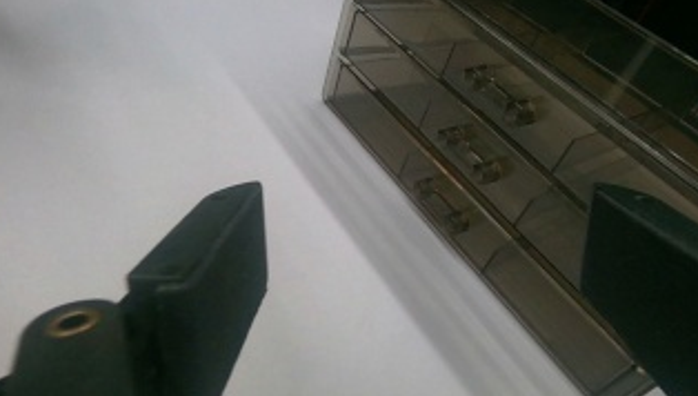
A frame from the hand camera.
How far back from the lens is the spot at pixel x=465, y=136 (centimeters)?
22.5 cm.
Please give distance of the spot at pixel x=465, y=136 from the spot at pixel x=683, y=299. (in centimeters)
16.0 cm.
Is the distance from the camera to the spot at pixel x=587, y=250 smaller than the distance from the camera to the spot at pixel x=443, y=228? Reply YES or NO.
YES.
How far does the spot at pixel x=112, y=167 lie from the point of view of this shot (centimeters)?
23.6 cm.
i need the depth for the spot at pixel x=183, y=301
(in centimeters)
6.5 cm.
